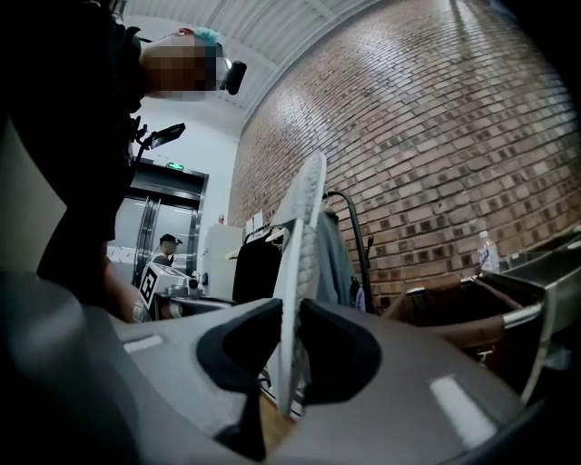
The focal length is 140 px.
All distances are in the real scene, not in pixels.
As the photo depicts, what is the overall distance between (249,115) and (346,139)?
12.558ft

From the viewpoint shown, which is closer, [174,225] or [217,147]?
[174,225]

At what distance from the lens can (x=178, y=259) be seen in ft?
6.662

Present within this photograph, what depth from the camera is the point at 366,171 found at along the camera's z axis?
0.691 meters

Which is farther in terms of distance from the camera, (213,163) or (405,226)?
(213,163)

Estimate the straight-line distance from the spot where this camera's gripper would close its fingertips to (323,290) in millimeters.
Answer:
237

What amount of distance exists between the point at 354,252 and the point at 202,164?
10.758 ft

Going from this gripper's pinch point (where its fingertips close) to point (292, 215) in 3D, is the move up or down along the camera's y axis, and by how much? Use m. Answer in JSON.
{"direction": "up", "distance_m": 0.069}

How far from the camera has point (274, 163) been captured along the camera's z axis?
4.930ft

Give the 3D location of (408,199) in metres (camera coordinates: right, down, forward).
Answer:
(0.539, -0.155, 0.516)

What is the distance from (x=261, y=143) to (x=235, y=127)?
2.357 metres

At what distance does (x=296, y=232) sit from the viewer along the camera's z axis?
0.121 meters

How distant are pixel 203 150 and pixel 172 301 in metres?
3.611

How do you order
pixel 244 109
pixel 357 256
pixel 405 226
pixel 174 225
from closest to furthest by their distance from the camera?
1. pixel 405 226
2. pixel 357 256
3. pixel 174 225
4. pixel 244 109

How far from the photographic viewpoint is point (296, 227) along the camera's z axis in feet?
0.405

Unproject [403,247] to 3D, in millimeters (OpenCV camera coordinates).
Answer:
(498, 66, 518)

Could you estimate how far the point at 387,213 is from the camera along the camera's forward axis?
0.591 metres

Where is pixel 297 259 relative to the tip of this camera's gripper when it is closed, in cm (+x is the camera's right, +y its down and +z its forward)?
(1.1, -3.1, 0.7)

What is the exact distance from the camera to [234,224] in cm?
221.6

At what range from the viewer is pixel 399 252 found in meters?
0.527

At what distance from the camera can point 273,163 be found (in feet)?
4.951

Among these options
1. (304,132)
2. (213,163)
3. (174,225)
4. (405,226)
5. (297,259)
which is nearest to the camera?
(297,259)

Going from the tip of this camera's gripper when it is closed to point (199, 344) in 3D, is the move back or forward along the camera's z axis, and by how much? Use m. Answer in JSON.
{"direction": "back", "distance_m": 0.064}

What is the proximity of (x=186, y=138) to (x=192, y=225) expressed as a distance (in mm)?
2077

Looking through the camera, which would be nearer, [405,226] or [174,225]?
[405,226]

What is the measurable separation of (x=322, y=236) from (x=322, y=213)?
0.097 m

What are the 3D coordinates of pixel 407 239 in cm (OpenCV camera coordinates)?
(51.2, 2.9, 51.1)
